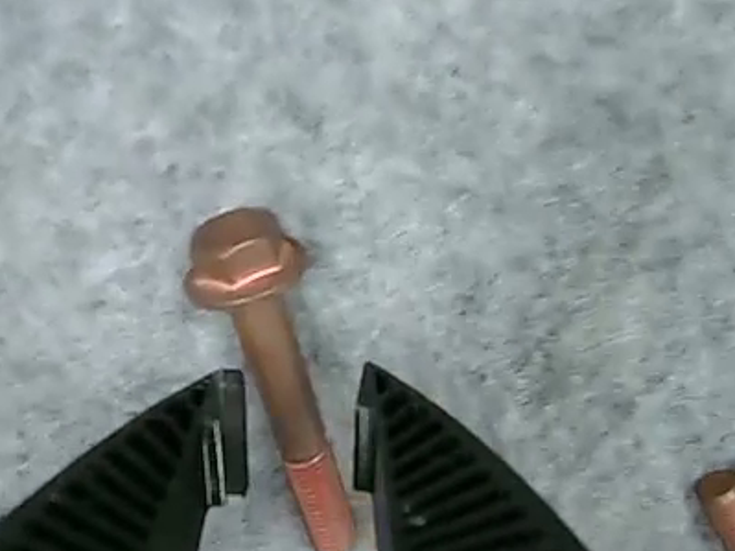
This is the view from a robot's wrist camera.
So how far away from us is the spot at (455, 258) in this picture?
approx. 16.2cm

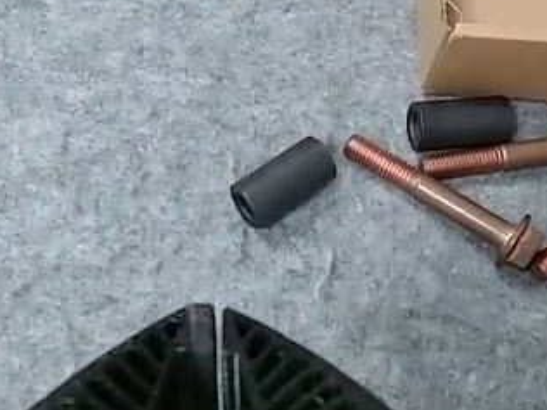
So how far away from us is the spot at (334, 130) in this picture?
approx. 29.6cm

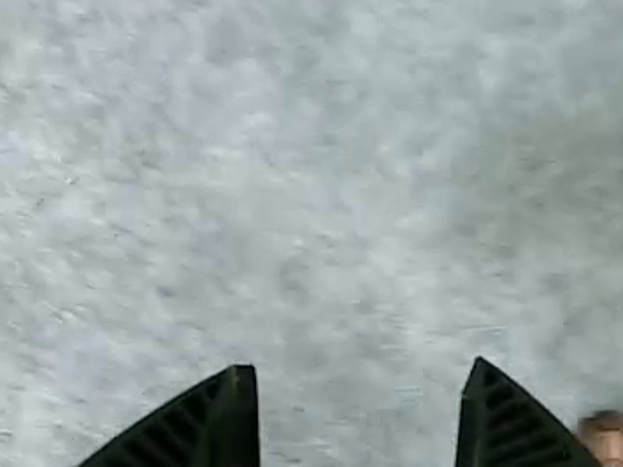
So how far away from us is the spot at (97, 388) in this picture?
approx. 23.2cm

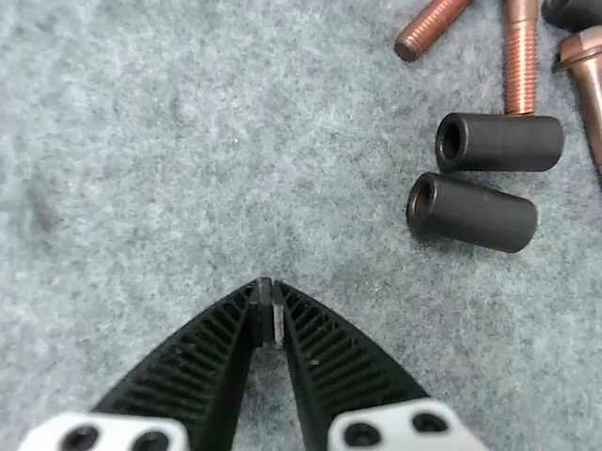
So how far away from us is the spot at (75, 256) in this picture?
approx. 14.0cm

